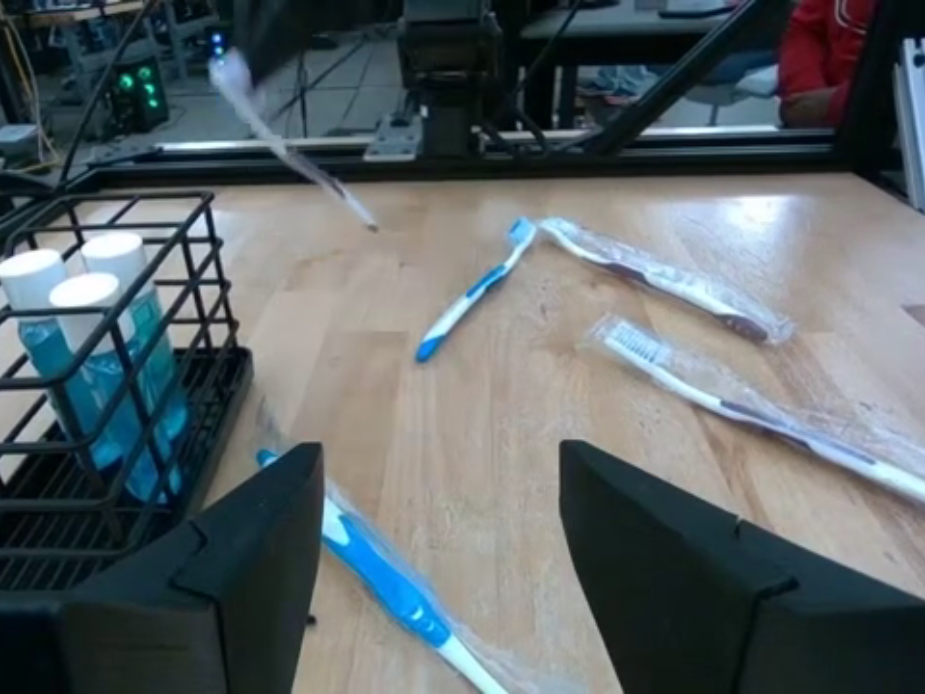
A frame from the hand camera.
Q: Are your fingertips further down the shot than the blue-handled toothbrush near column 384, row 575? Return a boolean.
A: false
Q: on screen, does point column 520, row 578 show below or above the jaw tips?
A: below
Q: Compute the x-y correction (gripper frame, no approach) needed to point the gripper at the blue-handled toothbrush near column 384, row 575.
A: 0.9 cm left, then 8.9 cm down
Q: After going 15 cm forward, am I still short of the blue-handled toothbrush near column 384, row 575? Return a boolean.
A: false
